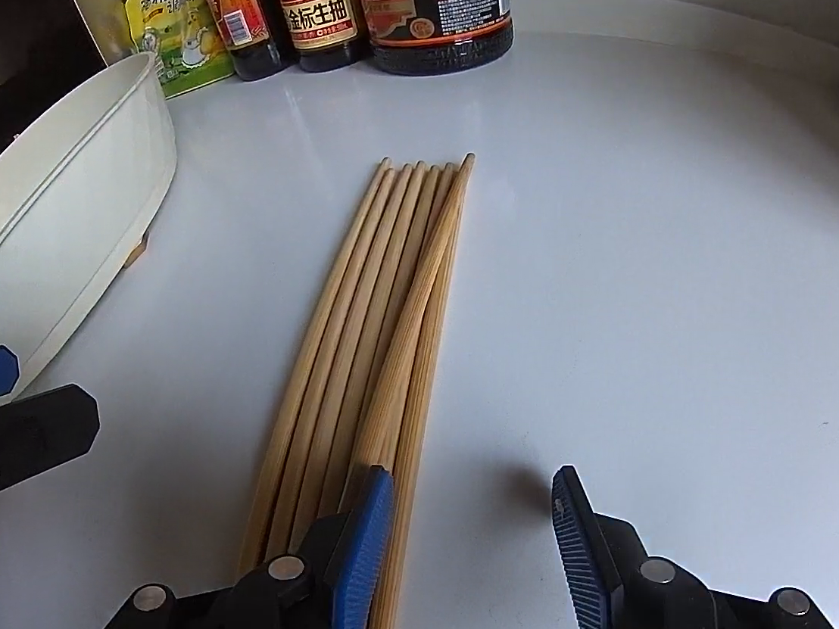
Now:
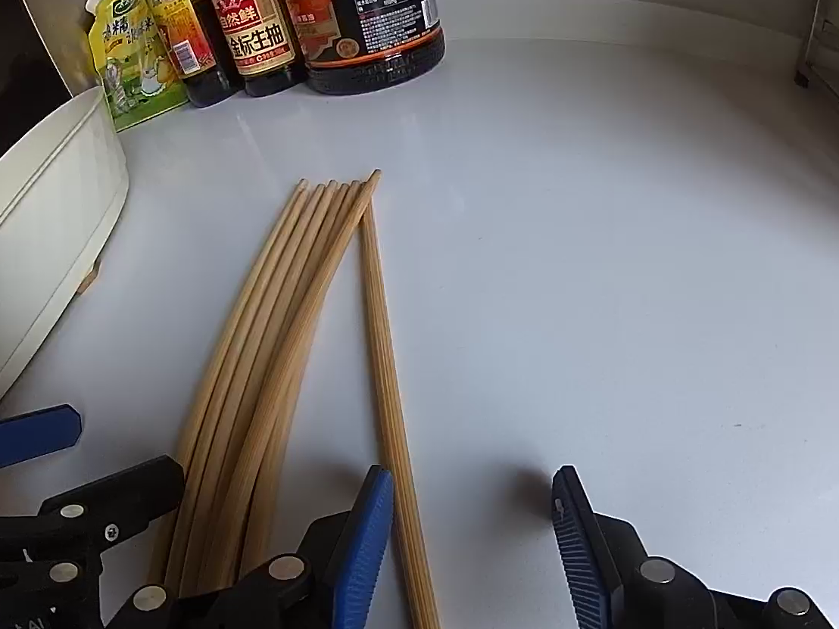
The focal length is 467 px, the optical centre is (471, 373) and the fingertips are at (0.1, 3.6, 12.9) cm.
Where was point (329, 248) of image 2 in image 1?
[431, 232]
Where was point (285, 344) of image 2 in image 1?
[397, 329]
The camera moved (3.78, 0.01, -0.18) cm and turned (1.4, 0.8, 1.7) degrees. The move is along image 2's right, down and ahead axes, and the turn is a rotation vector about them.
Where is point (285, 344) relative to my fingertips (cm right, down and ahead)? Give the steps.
Match in image 1: (397, 329)
Lens distortion: too large to triangulate
Depth by eye ≈ 15.5 cm
Right of the camera ≈ -6.5 cm
Down from the camera ≈ -1.0 cm
Offset = (right, down, depth) - fingertips = (-6.5, -1.0, 15.5) - (0.1, 3.6, 12.9) = (-6.6, -4.6, 2.6) cm
Between the fingers? no
